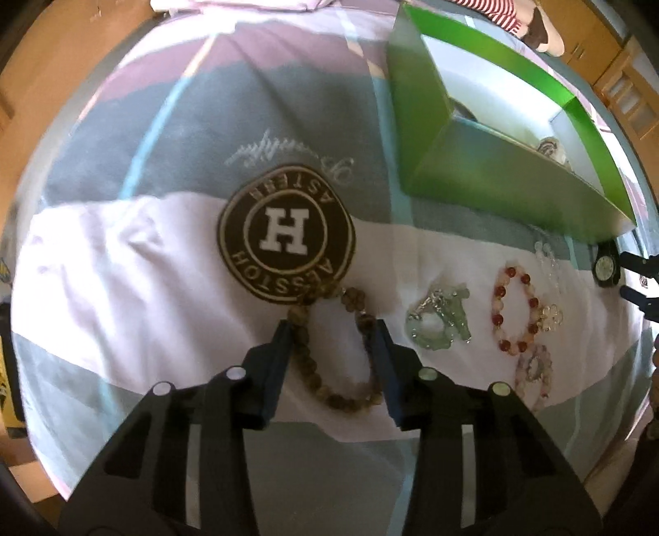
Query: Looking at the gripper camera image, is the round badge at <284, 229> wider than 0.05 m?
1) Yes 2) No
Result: 1) Yes
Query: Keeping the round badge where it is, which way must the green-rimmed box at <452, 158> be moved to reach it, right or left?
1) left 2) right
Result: 1) left
